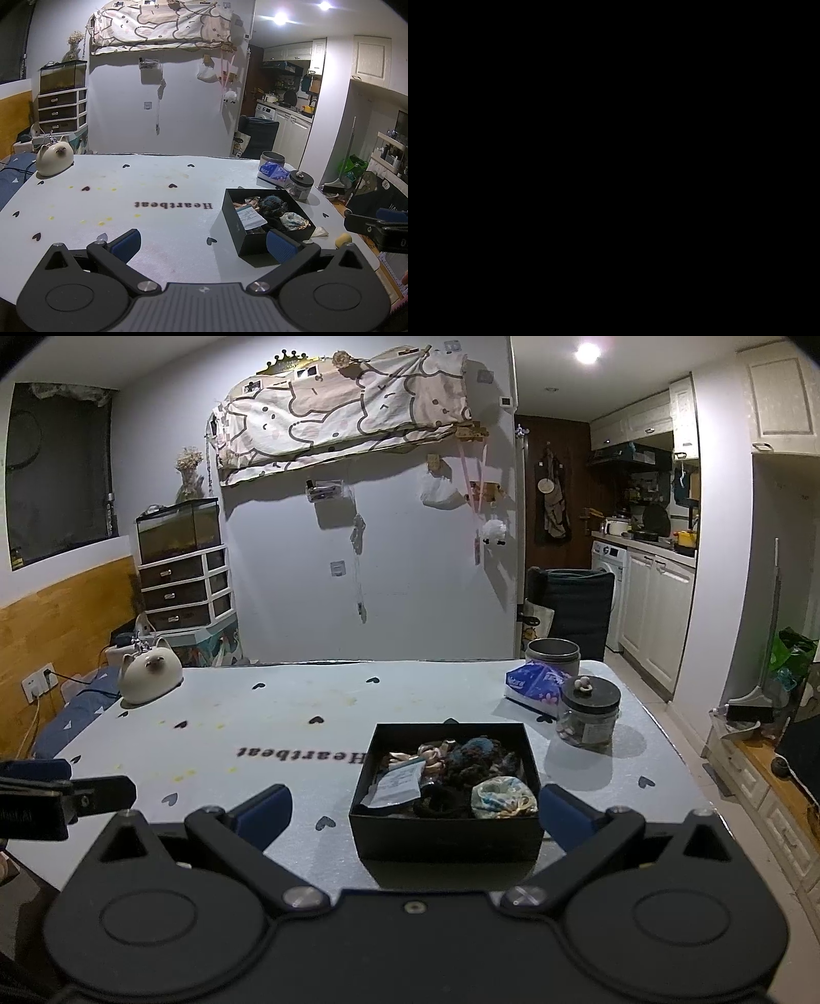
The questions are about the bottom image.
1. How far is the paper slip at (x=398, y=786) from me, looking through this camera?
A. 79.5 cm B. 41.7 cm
B. 41.7 cm
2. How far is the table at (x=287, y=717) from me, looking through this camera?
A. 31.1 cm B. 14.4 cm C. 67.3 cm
C. 67.3 cm
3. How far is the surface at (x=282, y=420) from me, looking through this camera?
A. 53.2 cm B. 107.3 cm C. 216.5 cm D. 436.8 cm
B. 107.3 cm
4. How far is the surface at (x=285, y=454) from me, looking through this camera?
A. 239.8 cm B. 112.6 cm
B. 112.6 cm
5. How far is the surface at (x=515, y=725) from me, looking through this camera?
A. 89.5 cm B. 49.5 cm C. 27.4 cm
B. 49.5 cm
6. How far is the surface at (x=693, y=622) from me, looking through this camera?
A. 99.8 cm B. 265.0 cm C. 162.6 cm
C. 162.6 cm
